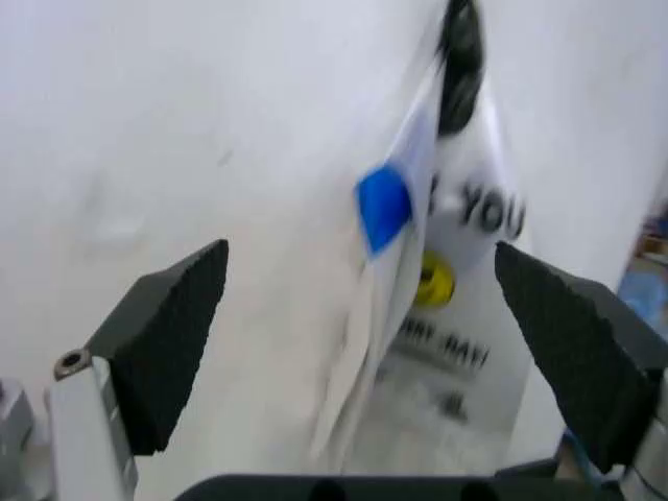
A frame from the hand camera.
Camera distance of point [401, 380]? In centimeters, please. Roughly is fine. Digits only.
49

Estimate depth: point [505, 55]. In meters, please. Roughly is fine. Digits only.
0.44

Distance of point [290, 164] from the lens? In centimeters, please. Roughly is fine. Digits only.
38

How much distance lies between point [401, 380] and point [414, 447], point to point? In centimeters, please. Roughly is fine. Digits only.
15

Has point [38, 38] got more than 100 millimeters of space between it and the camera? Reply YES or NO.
YES

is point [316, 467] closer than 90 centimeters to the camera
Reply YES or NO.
YES

